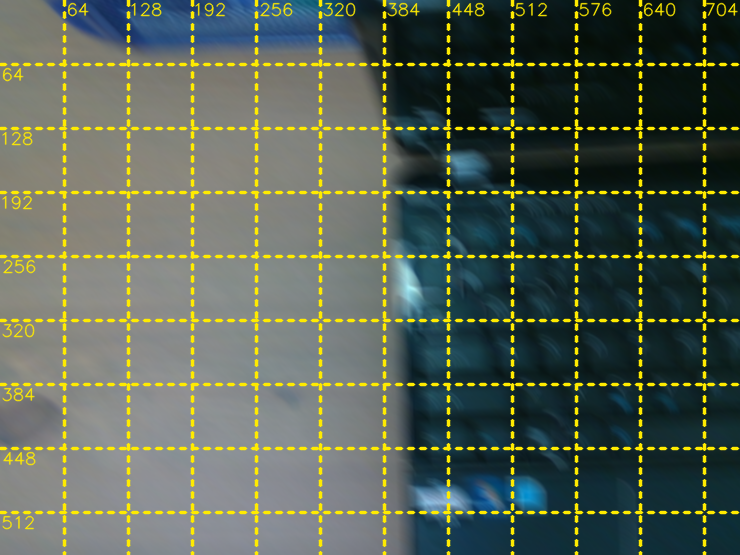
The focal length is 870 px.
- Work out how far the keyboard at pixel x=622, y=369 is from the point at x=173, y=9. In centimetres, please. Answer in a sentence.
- I'd say 22.2 cm.
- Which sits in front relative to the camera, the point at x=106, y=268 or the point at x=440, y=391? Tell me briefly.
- The point at x=440, y=391, it seems.
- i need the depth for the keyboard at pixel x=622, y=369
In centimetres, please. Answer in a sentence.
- It's 32.5 cm away.
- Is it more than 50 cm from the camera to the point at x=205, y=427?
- No
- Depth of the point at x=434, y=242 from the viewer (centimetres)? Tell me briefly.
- Looks like 33.3 cm.
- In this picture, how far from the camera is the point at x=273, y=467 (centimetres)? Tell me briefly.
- Close to 37.0 cm.
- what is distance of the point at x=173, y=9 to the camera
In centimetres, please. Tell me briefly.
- 34.8 cm, roughly.
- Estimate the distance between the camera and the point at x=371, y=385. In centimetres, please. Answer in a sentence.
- It's 36.9 cm away.
